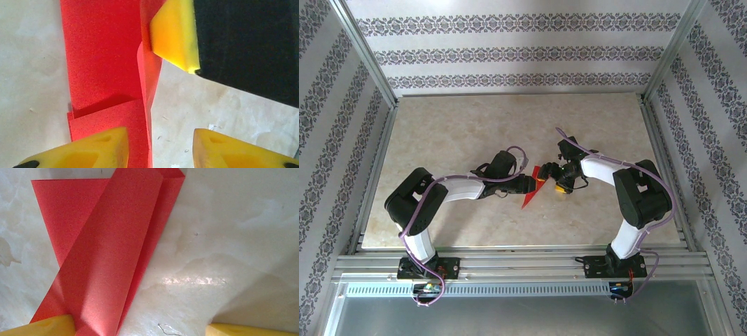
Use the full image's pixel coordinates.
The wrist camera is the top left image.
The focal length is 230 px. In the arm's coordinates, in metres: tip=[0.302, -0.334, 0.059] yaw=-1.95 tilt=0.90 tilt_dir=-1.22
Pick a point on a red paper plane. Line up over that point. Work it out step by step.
Red paper plane: pixel (102, 20)
Where the gripper would land: (108, 123)
Gap right in the image ≈ -0.005 m
Gap up in the image ≈ 0.057 m
Image right, in the arm's axes = (cos(yaw), sin(yaw)) = (cos(-1.95), sin(-1.95)) = (-0.370, -0.929)
Image up, in the arm's axes = (-sin(yaw), cos(yaw)) = (0.929, -0.370)
Move = gap right × image right + gap up × image up = -0.005 × (-0.370, -0.929) + 0.057 × (0.929, -0.370) = (0.055, -0.016) m
Goal = tip + move = (0.302, -0.334) + (0.055, -0.016) = (0.357, -0.350) m
Distance to move = √(0.055² + (-0.016)²) = 0.057 m
Already lined up (within 0.02 m)? 0.057 ≥ 0.02, so no
